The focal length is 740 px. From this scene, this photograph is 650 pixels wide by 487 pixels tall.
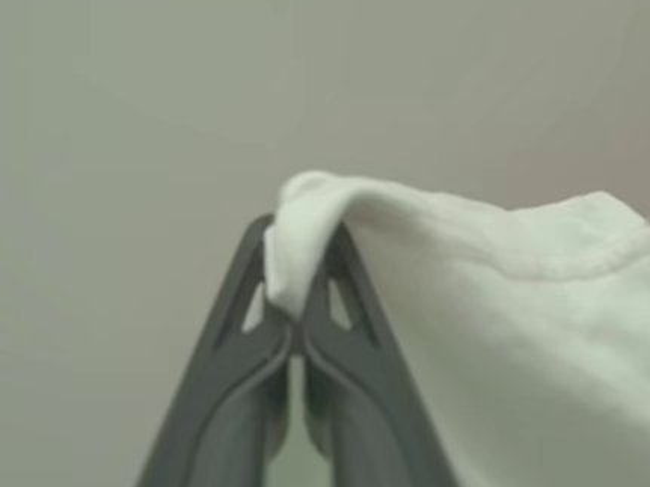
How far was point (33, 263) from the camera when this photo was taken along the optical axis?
351mm

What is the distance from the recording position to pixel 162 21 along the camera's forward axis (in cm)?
32.0

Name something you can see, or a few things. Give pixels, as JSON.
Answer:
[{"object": "shirt", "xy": [597, 395]}]

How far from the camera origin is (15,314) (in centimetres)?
36.0

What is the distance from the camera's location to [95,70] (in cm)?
32.1

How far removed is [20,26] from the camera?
0.309 meters

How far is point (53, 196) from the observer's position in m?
0.340

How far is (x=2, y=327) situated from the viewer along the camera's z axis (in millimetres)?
361
